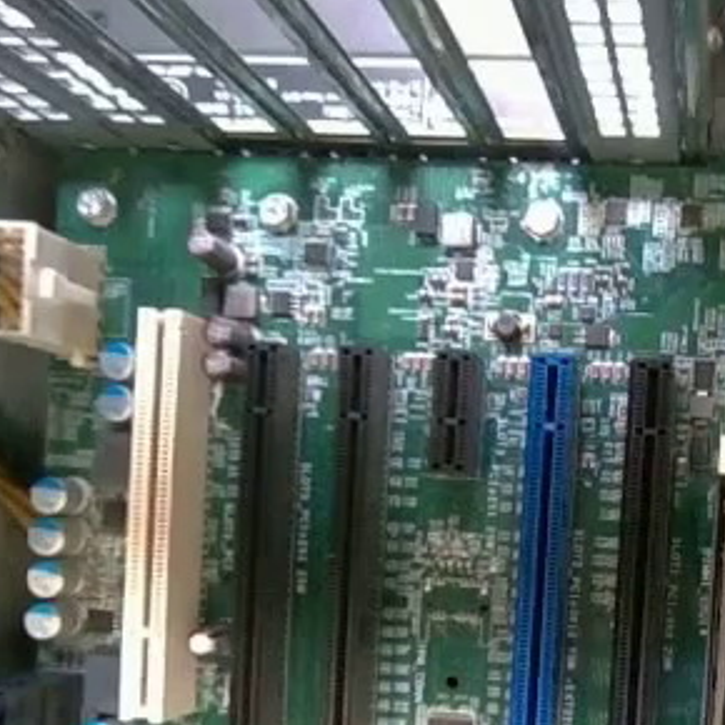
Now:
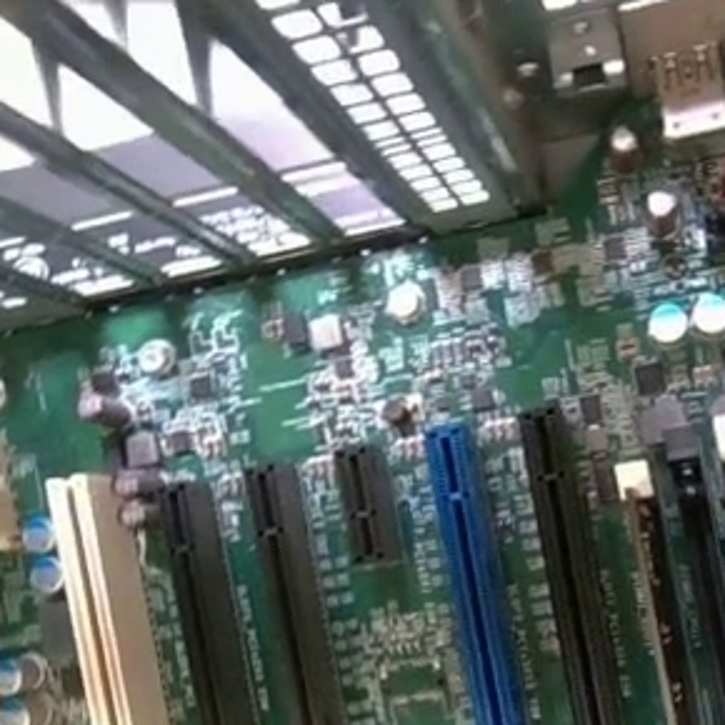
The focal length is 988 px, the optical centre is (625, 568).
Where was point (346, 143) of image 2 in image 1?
[548, 38]
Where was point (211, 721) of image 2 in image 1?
[245, 589]
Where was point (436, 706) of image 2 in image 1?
[472, 631]
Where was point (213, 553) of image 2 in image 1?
[288, 423]
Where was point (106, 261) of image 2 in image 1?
[257, 100]
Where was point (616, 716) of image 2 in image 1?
[653, 686]
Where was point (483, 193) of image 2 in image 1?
[656, 129]
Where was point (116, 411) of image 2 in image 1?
[225, 255]
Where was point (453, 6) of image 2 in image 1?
out of view
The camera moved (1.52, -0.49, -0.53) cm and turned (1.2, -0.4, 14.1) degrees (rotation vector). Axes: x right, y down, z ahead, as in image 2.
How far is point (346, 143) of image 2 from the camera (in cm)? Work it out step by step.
In image 1: (548, 38)
Lens distortion: small
Corrected for the turn = (548, 38) rotated by (-1.2, 0.4, -14.1) degrees = (433, 98)
Disparity in x = 433 - 346 = 87 px
Pixels from centre = 433 - 625 = -192 px
Depth = (focal length * move right - pixels from centre * move ahead) / disparity = (988 * 1.52 - (-192) * (-0.53)) / 87 = (1501.76 - 101.76) / 87 = 1400 / 87 = 16.1 cm
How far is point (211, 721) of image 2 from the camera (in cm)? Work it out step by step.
In image 1: (245, 589)
Lens distortion: small
Corrected for the turn = (245, 589) rotated by (-1.2, 0.4, -14.1) degrees = (271, 700)
Disparity in x = 271 - 211 = 60 px
Pixels from centre = 271 - 625 = -354 px
Depth = (focal length * move right - pixels from centre * move ahead) / disparity = (988 * 1.52 - (-354) * (-0.53)) / 60 = (1501.76 - 187.62) / 60 = 1314.14 / 60 = 21.9 cm
